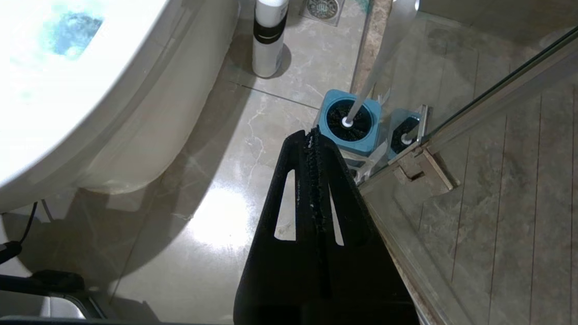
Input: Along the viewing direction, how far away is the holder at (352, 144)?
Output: 565 millimeters.
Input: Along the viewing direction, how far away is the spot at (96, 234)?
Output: 627 millimeters.
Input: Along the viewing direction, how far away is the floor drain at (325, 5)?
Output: 842 millimeters.
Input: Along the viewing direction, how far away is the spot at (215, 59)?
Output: 727 millimeters.
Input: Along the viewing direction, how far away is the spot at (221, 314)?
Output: 620 millimeters.
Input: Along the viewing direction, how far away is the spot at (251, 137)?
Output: 720 millimeters.
